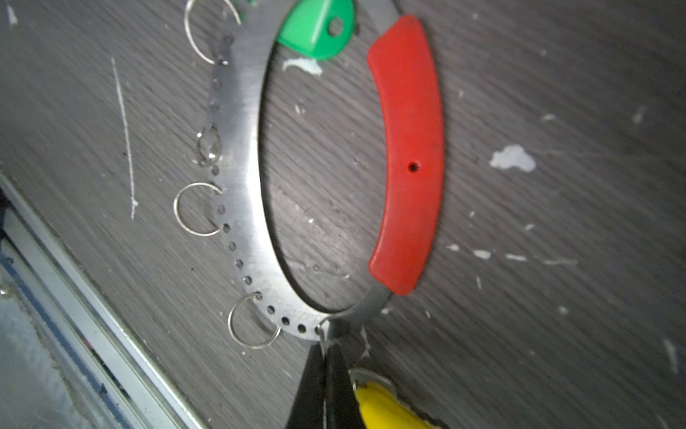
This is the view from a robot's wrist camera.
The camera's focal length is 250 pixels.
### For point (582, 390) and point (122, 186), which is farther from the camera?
point (122, 186)

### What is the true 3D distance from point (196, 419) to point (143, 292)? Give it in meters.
0.077m

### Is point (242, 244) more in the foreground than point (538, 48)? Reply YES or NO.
NO

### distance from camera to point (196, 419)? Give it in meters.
0.140m

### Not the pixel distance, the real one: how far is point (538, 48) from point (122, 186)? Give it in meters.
0.189m

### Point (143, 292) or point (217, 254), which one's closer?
point (217, 254)

